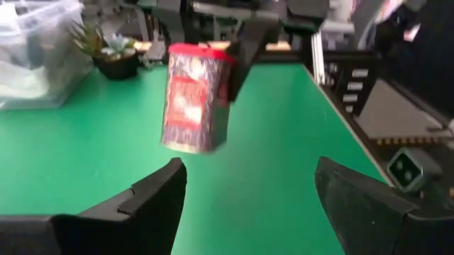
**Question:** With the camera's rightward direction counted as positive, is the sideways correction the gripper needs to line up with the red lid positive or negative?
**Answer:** Negative

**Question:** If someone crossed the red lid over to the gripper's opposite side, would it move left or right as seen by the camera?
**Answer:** Right

